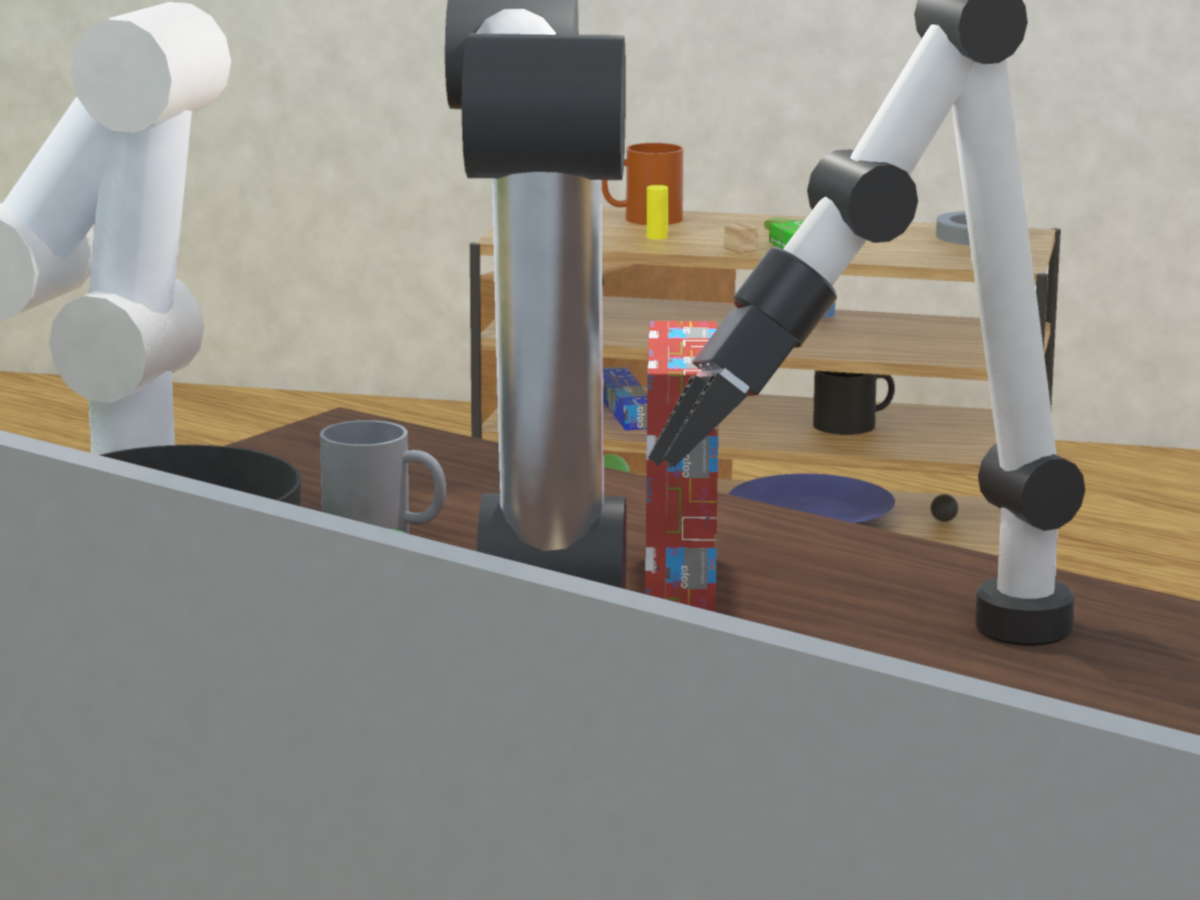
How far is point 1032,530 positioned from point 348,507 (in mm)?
590

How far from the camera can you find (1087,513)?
490.6 cm

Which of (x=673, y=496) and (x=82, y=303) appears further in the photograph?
(x=82, y=303)

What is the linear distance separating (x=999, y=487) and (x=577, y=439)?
1.222 ft

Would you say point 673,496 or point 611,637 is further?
point 673,496

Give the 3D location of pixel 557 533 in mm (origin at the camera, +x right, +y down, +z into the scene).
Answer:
(-31, 61, 2065)

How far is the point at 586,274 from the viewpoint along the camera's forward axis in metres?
1.976

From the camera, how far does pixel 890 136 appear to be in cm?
207.1

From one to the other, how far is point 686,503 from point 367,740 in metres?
0.694

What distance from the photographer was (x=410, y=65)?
538.1cm

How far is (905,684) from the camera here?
1.352 meters

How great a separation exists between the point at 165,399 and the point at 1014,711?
1.289 meters

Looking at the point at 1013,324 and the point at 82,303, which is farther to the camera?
the point at 82,303

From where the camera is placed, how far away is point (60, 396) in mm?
5575

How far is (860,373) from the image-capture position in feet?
13.029

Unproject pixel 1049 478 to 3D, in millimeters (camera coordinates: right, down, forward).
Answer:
(346, 22, 2187)

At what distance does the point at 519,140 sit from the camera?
1903 mm
